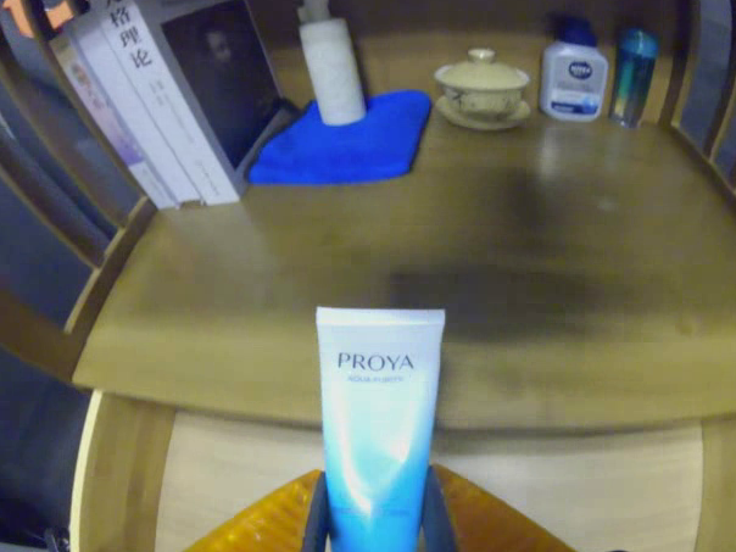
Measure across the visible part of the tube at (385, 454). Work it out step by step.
True size ≈ 3.3 cm
Endpoints: (325, 454), (428, 454)
Size in the image = 428 − 325 = 103 px
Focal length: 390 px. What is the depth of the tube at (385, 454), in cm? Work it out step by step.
Depth = focal length × true size ÷ size in the image = 390 × 3.3 ÷ 103 = 12.5 cm
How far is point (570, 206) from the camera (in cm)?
24.7
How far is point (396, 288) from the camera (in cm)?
22.8
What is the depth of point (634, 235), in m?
0.224
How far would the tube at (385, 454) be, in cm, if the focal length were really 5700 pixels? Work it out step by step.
Depth = focal length × true size ÷ size in the image = 5700 × 3.3 ÷ 103 = 182.6 cm
